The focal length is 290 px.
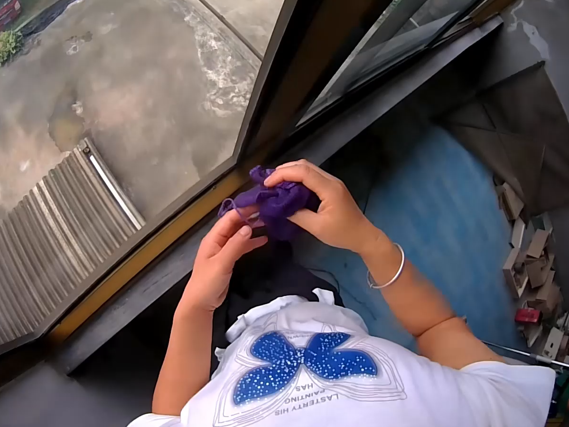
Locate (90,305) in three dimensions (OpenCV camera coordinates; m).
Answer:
(-0.446, 0.210, 0.545)

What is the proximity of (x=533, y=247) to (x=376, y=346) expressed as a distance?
2.853 metres

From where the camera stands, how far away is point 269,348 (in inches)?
12.41

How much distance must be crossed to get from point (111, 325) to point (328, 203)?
0.598 m

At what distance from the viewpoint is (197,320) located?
32.8 cm

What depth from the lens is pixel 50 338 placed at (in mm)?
490

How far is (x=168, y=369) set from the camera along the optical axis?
12.73 inches

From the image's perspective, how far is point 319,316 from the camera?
42.0 cm

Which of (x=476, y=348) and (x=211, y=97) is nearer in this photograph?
(x=476, y=348)

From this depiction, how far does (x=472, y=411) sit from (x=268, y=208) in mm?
293

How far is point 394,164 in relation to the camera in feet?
5.540

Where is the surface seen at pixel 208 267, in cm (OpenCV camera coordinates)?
(-8.8, 6.2, 32.7)

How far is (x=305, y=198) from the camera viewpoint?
321 millimetres

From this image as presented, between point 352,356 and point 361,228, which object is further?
point 361,228

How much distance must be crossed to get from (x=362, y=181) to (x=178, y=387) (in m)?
1.479

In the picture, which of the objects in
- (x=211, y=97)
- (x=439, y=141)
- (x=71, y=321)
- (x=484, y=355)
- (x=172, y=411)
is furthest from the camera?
(x=211, y=97)

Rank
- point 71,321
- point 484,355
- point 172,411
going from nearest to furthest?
point 484,355
point 172,411
point 71,321

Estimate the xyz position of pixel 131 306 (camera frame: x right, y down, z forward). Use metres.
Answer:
(-0.361, 0.220, 0.602)

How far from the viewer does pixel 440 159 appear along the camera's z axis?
1.881m

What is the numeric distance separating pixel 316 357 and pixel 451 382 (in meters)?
0.143

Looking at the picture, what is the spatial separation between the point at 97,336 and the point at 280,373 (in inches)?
21.71

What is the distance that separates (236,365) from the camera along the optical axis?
0.296m

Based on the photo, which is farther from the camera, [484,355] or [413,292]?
[413,292]
